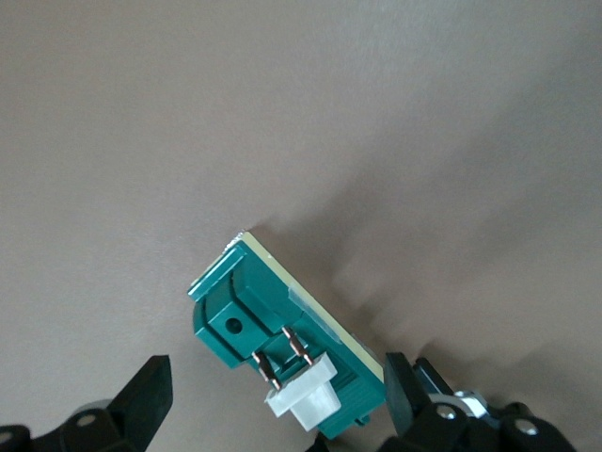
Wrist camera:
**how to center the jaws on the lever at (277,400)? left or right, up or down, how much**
0.2 cm to the left, 2.8 cm down.

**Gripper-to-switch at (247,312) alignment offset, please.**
1.6 cm to the left, 1.7 cm up.

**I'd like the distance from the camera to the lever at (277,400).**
18.0 cm.

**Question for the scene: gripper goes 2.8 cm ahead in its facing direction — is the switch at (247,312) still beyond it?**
No.

